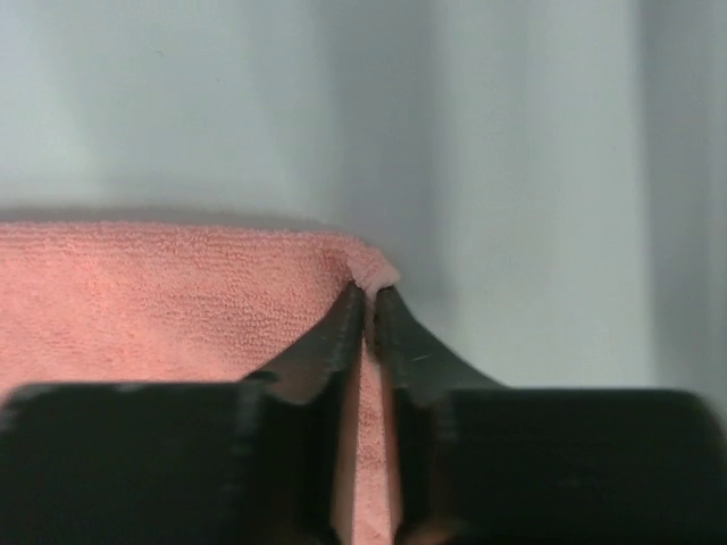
Which is at less depth: the spot at (126, 248) or the spot at (700, 258)?
[A] the spot at (126, 248) [B] the spot at (700, 258)

[B]

So how far away from us is the spot at (419, 24) in this picture?
[A] 12.5 centimetres [B] 19.1 centimetres [C] 8.1 centimetres [D] 5.3 centimetres

[A]

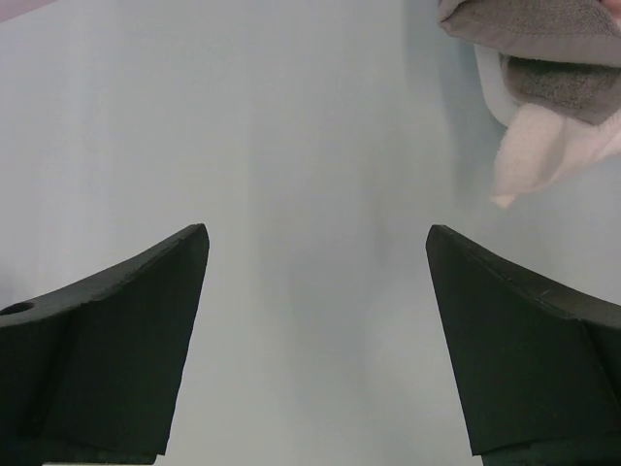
Which is at less depth: the spot at (110, 279) or the spot at (305, 73)?
[A] the spot at (110, 279) [B] the spot at (305, 73)

[A]

So how far away from us is the spot at (505, 215) in this picture?
[A] 48.6 centimetres [B] 34.5 centimetres [C] 68.5 centimetres

[B]

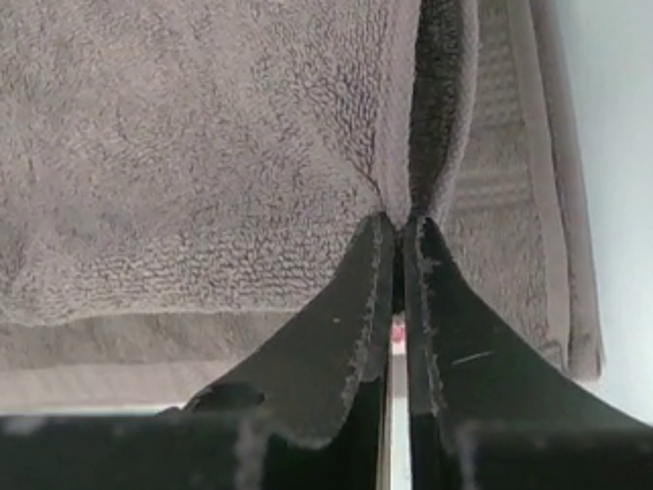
Which is at less depth: the spot at (540, 389) or the spot at (45, 120)?
[A] the spot at (540, 389) [B] the spot at (45, 120)

[A]

So how far away from us is the spot at (499, 407) in this picture?
[A] 7.2 centimetres [B] 10.1 centimetres

[A]

